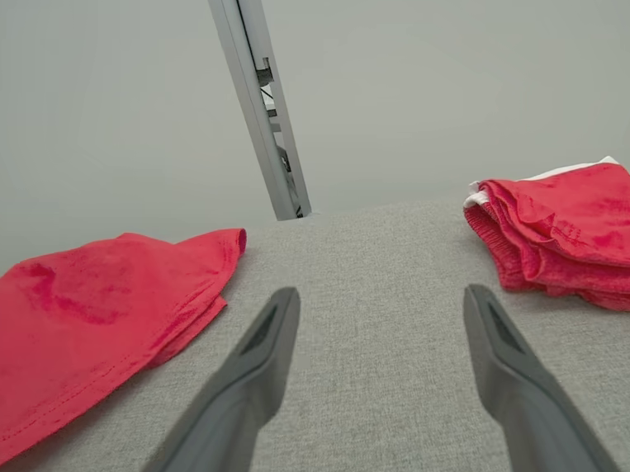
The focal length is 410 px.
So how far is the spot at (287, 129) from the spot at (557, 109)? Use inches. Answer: 17.9 inches
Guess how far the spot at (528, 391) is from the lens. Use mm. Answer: 71 millimetres
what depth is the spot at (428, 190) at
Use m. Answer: 0.718 metres
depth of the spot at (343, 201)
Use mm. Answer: 744 millimetres
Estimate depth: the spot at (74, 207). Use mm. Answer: 757 millimetres
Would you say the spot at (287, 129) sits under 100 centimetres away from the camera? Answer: yes
